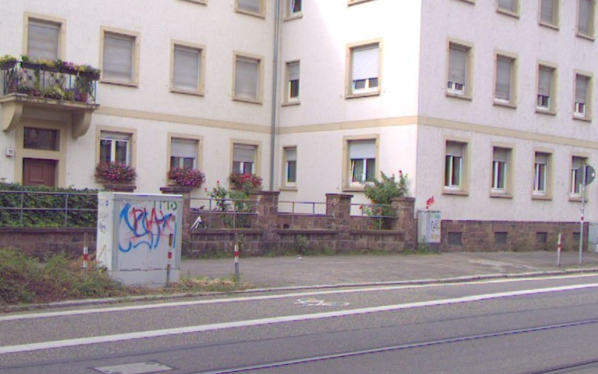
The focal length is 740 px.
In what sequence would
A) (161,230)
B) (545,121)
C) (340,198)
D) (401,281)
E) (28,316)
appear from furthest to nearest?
(545,121)
(340,198)
(401,281)
(161,230)
(28,316)

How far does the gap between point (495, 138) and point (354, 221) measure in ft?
19.3

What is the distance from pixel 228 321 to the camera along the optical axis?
8.85 metres

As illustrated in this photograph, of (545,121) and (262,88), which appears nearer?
(262,88)

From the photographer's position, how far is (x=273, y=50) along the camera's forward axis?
27.8 metres

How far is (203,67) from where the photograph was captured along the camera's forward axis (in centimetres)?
2543

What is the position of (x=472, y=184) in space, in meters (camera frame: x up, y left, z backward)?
(0.08, -5.58, -26.15)

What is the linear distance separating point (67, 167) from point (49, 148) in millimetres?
841

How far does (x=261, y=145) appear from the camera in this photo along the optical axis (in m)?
27.4

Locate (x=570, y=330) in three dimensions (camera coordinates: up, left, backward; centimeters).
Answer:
(-171, -329, -1000)

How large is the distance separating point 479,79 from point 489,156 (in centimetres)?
264

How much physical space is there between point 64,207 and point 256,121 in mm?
12358

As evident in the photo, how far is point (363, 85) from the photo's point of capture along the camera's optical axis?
83.2 ft

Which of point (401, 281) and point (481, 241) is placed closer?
point (401, 281)

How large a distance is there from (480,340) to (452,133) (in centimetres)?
1714

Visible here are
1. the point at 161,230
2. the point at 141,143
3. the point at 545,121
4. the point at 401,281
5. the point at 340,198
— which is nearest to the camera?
the point at 161,230

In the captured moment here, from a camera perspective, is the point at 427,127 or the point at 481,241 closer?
the point at 427,127

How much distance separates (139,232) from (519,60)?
19.7 m

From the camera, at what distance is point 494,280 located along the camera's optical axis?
15832mm

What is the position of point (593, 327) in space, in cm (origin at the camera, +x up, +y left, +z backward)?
(-173, -365, -1031)

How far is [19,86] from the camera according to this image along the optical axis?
19.6 metres

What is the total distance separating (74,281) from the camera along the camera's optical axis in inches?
418

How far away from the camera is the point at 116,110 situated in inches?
898
